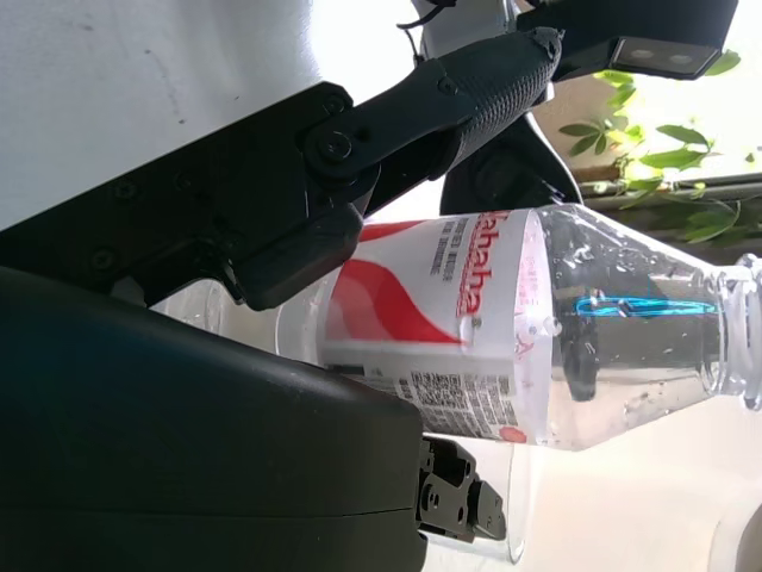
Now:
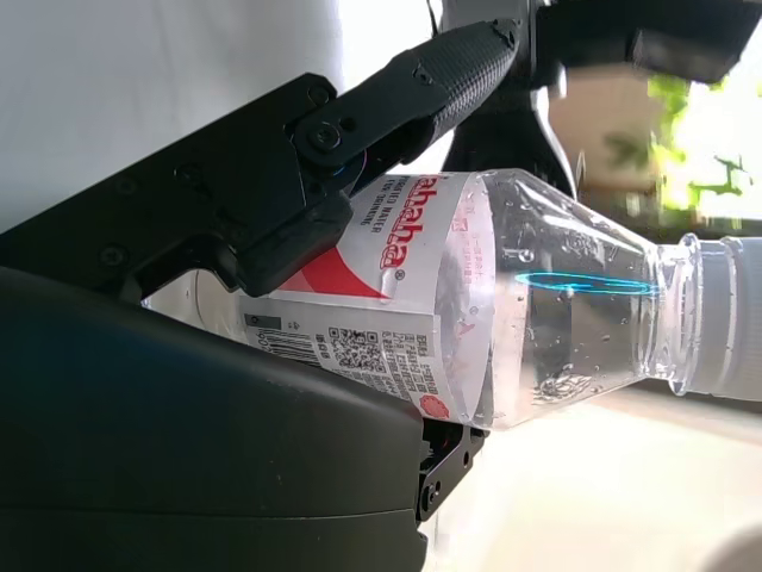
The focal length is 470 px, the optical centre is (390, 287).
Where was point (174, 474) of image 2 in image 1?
on the gripper
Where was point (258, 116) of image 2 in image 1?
moved
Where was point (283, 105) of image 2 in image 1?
moved
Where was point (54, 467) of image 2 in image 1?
on the gripper
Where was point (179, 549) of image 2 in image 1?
on the gripper
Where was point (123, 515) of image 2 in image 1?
on the gripper
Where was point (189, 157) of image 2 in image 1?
on the gripper
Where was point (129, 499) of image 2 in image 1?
on the gripper
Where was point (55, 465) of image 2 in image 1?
on the gripper
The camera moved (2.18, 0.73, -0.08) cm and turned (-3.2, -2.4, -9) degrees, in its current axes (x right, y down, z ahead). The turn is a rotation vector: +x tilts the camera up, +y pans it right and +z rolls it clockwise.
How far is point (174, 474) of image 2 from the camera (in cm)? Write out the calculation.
Match in image 1: it moves with the camera, so can't triangulate
Estimated depth ~ 5.4 cm
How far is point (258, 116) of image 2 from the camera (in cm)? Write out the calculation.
Match in image 1: it moved, so can't triangulate
Estimated depth ~ 8.0 cm
